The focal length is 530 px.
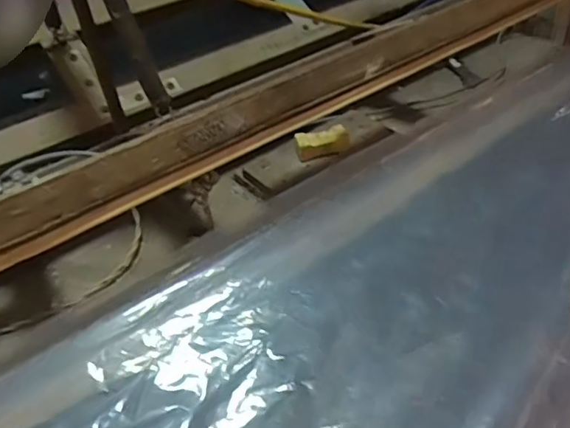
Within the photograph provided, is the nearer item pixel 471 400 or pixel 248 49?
pixel 471 400

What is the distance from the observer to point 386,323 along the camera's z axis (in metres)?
0.376

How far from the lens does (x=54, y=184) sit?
0.326 m

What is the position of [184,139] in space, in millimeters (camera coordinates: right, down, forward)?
(-67, -50, 363)

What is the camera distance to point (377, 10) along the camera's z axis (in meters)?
0.721

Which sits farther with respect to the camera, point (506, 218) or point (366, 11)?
point (366, 11)

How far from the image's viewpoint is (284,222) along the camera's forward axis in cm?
43.5

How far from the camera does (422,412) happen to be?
315mm

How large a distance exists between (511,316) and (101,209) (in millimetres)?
283

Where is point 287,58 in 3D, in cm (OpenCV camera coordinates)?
(0.4, -17.3, 59.5)

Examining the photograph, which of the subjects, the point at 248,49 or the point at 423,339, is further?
the point at 248,49

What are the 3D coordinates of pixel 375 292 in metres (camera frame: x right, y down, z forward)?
(0.068, 0.059, 0.394)

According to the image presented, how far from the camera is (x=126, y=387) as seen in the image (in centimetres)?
34.2

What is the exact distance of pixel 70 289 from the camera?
434 mm

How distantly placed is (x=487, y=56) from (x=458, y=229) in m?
0.379

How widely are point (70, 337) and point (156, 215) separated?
0.139m

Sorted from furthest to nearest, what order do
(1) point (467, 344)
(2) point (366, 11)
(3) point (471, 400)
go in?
(2) point (366, 11) > (1) point (467, 344) > (3) point (471, 400)

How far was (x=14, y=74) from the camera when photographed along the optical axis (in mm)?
553

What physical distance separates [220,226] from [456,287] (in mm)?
210

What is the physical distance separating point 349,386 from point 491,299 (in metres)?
0.125

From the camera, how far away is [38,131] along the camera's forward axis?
0.488m

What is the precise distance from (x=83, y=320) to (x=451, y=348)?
0.826ft

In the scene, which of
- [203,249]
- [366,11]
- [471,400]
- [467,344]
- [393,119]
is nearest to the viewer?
[471,400]
